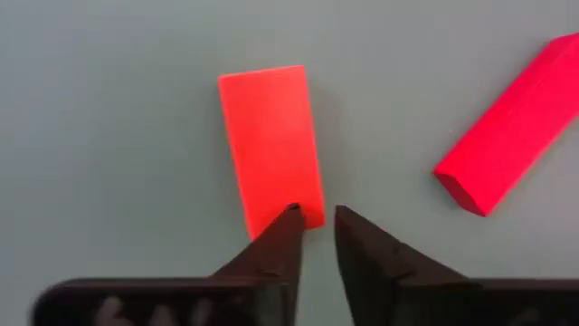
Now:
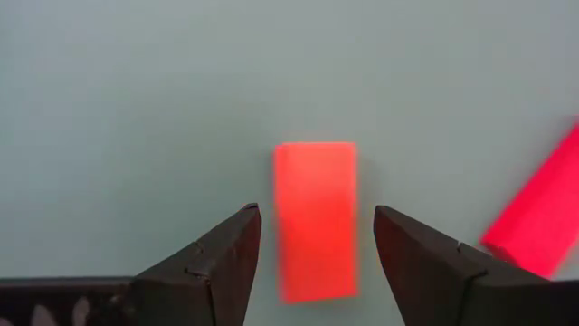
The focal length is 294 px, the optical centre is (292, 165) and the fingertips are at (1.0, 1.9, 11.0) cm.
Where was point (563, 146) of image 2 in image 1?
[529, 70]
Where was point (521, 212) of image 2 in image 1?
[476, 140]
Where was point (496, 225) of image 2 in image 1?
[451, 153]
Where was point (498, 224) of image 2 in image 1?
[452, 152]
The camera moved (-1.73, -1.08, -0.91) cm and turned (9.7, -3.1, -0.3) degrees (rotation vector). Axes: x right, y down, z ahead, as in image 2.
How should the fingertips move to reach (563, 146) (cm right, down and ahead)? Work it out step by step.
Match in image 1: (529, 70)
Lens distortion: small
Without the rotation = (529, 70) rotated by (-9.7, 3.1, 0.3) degrees = (547, 121)
Shift in y = 121 - 146 = -25 px
Pixels from centre = 121 - 165 = -44 px
Depth = (focal length * move down - pixels from centre * move ahead) / shift = (294 * (-1.08) - (-44) * (-0.91)) / (-25) = (-317.52 - 40.04) / (-25) = -357.56 / (-25) = 14.3 cm
Right of the camera ≈ 13.4 cm
Down from the camera ≈ -1.0 cm
Offset = (right, down, depth) - fingertips = (13.4, -1.0, 14.3) - (1.0, 1.9, 11.0) = (12.4, -2.9, 3.3) cm
Between the fingers? no
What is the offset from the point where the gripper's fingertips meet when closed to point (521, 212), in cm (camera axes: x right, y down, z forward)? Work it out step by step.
Match in image 1: (476, 140)
Lens distortion: small
Without the rotation = (476, 140) rotated by (-9.7, 3.1, 0.3) degrees = (499, 191)
Shift in x = 499 - 521 = -22 px
Pixels from centre = 499 - 292 = 207 px
Depth = (focal length * move right - pixels from centre * move ahead) / shift = (294 * (-1.73) - 207 * (-0.91)) / (-22) = (-508.62 - (-188.37)) / (-22) = -320.25 / (-22) = 14.6 cm
Right of the camera ≈ 11.6 cm
Down from the camera ≈ 2.3 cm
Offset = (right, down, depth) - fingertips = (11.6, 2.3, 14.6) - (1.0, 1.9, 11.0) = (10.6, 0.4, 3.6) cm
Between the fingers? no
